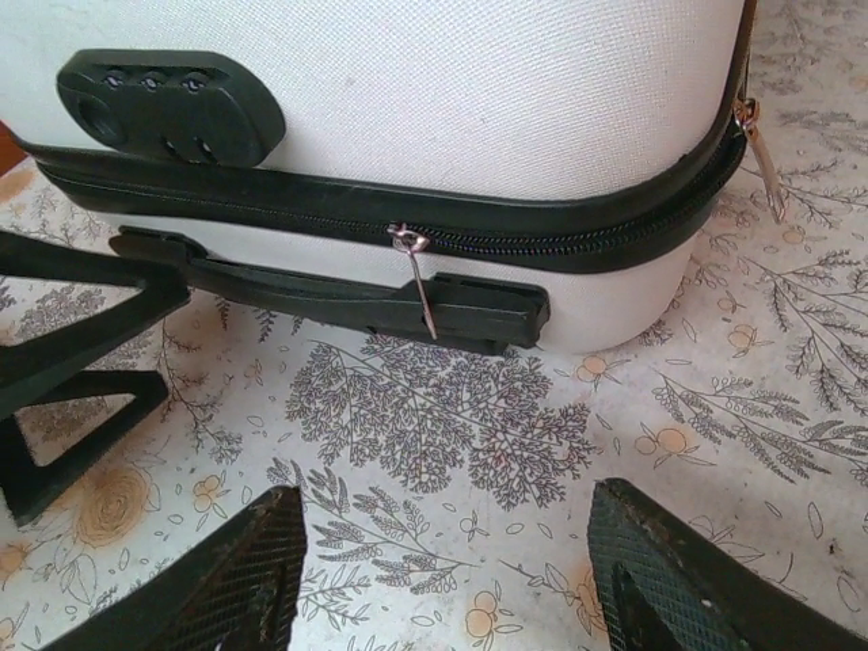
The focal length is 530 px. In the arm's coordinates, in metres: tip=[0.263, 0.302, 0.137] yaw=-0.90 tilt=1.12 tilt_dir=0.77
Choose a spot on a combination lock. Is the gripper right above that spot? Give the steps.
Combination lock: pixel (170, 102)
Where the gripper would land: (514, 616)
Gap right in the picture ≈ -0.074 m
Gap up in the picture ≈ 0.114 m
Picture right, in the arm's axes = (cos(yaw), sin(yaw)) = (cos(-0.90), sin(-0.90)) = (0.622, -0.783)
Picture up, in the arm's axes = (-sin(yaw), cos(yaw)) = (0.783, 0.622)
Move = gap right · picture right + gap up · picture up = -0.074 · (0.622, -0.783) + 0.114 · (0.783, 0.622) = (0.043, 0.129) m
Target = tip + move = (0.263, 0.302) + (0.043, 0.129) = (0.306, 0.431) m
Length of the move = √(0.043² + 0.129²) = 0.136 m
Lined up (within 0.02 m)? 0.136 ≥ 0.02, so no
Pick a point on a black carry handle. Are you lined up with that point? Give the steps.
Black carry handle: pixel (341, 303)
Where the gripper would land: (514, 616)
Gap right in the picture ≈ -0.054 m
Gap up in the picture ≈ 0.108 m
Picture right, in the arm's axes = (cos(yaw), sin(yaw)) = (cos(-0.90), sin(-0.90)) = (0.622, -0.783)
Picture up, in the arm's axes = (-sin(yaw), cos(yaw)) = (0.783, 0.622)
Move = gap right · picture right + gap up · picture up = -0.054 · (0.622, -0.783) + 0.108 · (0.783, 0.622) = (0.051, 0.109) m
Target = tip + move = (0.263, 0.302) + (0.051, 0.109) = (0.314, 0.411) m
Length of the move = √(0.051² + 0.109²) = 0.120 m
Lined up (within 0.02 m)? 0.120 ≥ 0.02, so no
